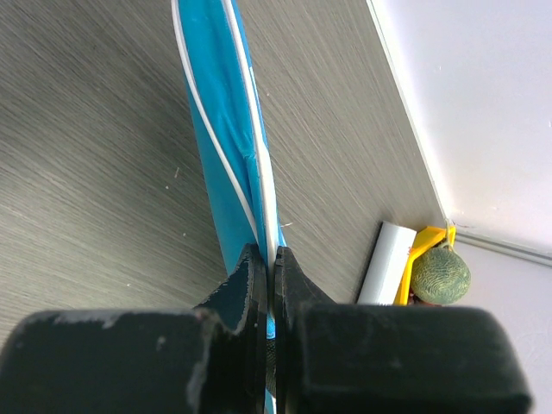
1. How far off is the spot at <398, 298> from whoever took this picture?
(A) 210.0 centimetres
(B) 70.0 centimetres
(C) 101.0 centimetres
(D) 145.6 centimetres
B
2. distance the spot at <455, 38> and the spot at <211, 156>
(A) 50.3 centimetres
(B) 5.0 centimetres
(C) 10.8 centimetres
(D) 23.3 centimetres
A
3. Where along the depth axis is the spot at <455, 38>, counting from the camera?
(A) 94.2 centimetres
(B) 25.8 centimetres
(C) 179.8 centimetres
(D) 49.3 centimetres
D
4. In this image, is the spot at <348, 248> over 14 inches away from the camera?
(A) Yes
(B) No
A
